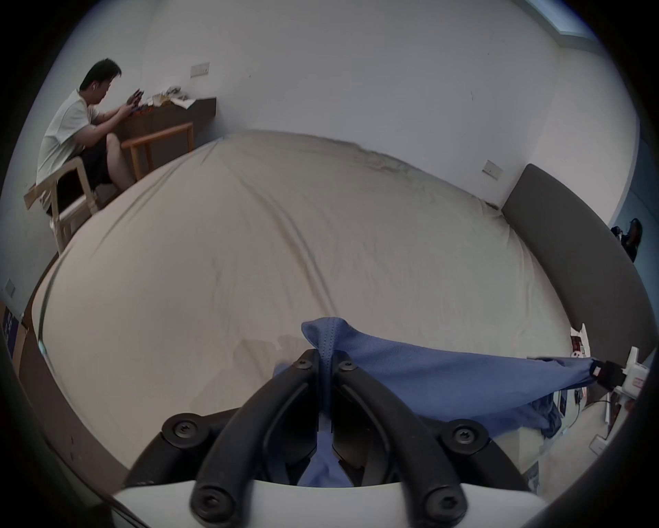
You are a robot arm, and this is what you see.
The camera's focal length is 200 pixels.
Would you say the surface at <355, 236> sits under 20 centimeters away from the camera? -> no
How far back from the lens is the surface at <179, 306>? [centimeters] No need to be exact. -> It's 23 centimeters away.
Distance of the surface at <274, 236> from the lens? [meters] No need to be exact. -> It's 0.37 meters away.
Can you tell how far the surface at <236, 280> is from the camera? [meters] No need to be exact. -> It's about 0.29 meters away.
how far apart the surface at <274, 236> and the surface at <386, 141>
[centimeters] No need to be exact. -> Approximately 109 centimeters.
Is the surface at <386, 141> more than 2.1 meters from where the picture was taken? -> no
